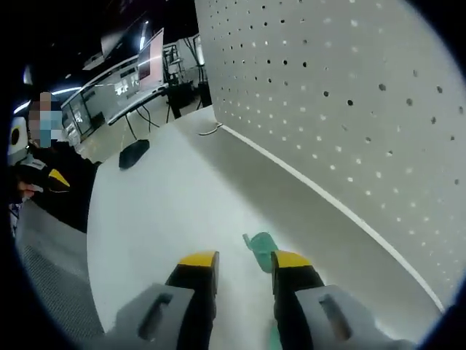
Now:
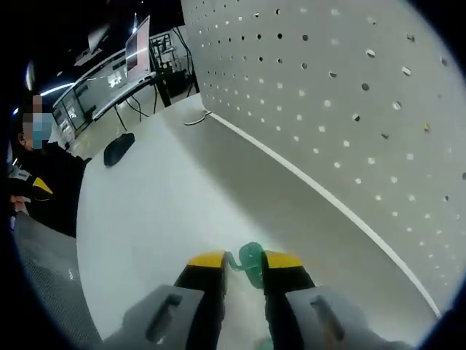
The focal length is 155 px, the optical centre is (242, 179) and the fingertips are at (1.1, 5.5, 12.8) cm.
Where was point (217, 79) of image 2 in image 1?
[230, 95]
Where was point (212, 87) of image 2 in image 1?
[225, 101]
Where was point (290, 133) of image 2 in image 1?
[293, 143]
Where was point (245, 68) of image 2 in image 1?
[257, 87]
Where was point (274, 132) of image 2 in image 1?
[280, 142]
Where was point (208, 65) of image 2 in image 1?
[223, 81]
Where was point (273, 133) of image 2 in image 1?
[279, 143]
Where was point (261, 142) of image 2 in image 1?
[268, 151]
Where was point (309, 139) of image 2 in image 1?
[309, 147]
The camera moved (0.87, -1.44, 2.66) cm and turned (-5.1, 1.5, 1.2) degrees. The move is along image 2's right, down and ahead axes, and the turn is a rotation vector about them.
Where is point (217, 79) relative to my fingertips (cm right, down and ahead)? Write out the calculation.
In image 1: (230, 95)
Lens distortion: too large to triangulate
Depth by eye ≈ 20.2 cm
Right of the camera ≈ -3.9 cm
Down from the camera ≈ -15.4 cm
From the fingertips = (right, down, depth) - fingertips = (-3.9, -15.4, 20.2) - (1.1, 5.5, 12.8) = (-5.0, -20.9, 7.4) cm
Between the fingers? no
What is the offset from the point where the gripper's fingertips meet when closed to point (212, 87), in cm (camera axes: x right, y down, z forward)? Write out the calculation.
In image 1: (225, 101)
Lens distortion: too large to triangulate
Depth by eye ≈ 22.5 cm
Right of the camera ≈ -5.0 cm
Down from the camera ≈ -15.6 cm
From the fingertips = (right, down, depth) - fingertips = (-5.0, -15.6, 22.5) - (1.1, 5.5, 12.8) = (-6.1, -21.1, 9.7) cm
Between the fingers? no
